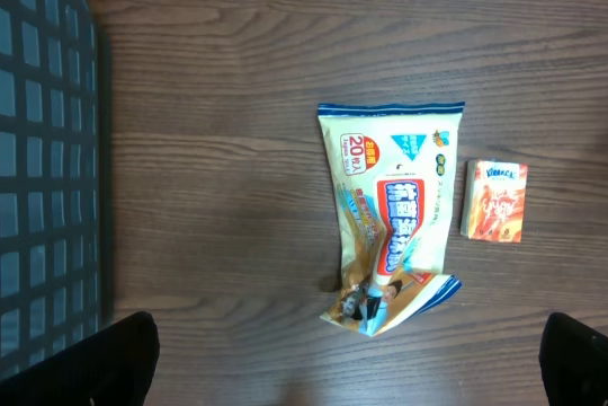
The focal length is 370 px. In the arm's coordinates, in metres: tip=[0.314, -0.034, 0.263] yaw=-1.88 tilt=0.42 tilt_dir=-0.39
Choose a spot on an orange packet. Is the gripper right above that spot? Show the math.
Orange packet: at (492, 220)
Going straight down, the gripper lands at: (331, 227)
Gap right in the picture ≈ 0.150 m
Gap up in the picture ≈ 0.011 m
Picture right, in the arm's axes = (cos(yaw), sin(yaw)) = (cos(-1.88), sin(-1.88)) = (-0.304, -0.953)
Picture up, in the arm's axes = (-sin(yaw), cos(yaw)) = (0.953, -0.304)
Move = gap right × picture right + gap up × picture up = 0.150 × (-0.304, -0.953) + 0.011 × (0.953, -0.304) = (-0.035, -0.146) m
Target = tip + move = (0.314, -0.034) + (-0.035, -0.146) = (0.279, -0.180) m
Length of the move = √((-0.035)² + (-0.146)²) = 0.150 m
Lined up (within 0.02 m)? 0.150 ≥ 0.02, so no
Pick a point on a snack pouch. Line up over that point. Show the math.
Snack pouch: at (390, 141)
Going straight down, the gripper lands at: (331, 227)
Gap right in the picture ≈ 0.051 m
Gap up in the picture ≈ 0.081 m
Picture right, in the arm's axes = (cos(yaw), sin(yaw)) = (cos(-1.88), sin(-1.88)) = (-0.304, -0.953)
Picture up, in the arm's axes = (-sin(yaw), cos(yaw)) = (0.953, -0.304)
Move = gap right × picture right + gap up × picture up = 0.051 × (-0.304, -0.953) + 0.081 × (0.953, -0.304) = (0.062, -0.073) m
Target = tip + move = (0.314, -0.034) + (0.062, -0.073) = (0.376, -0.107) m
Length of the move = √(0.062² + (-0.073)²) = 0.096 m
Already lined up (within 0.02 m)? 0.096 ≥ 0.02, so no
